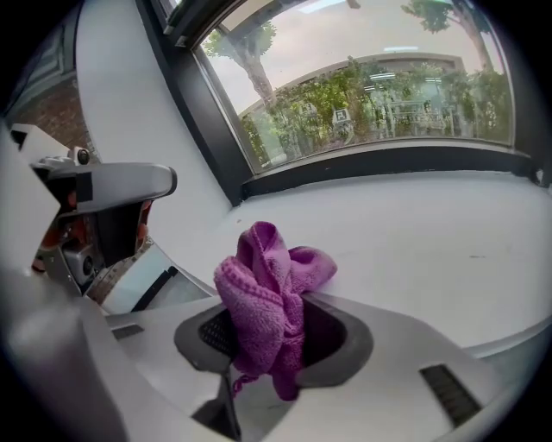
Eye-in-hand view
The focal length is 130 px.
**Estimate, in the real 3D scene, the distance from pixel (200, 112) to the cloth at (262, 298). In centimetres, please. No need to be exact. Digits only.**
46

**Straight-line distance, pixel (213, 237) to pixel (385, 255) (centimetres)? No need to be exact. Digits only.**
34

**Depth reading at the cloth at (262, 298) (centimetres)? No need to be exact. Digits only.**
6

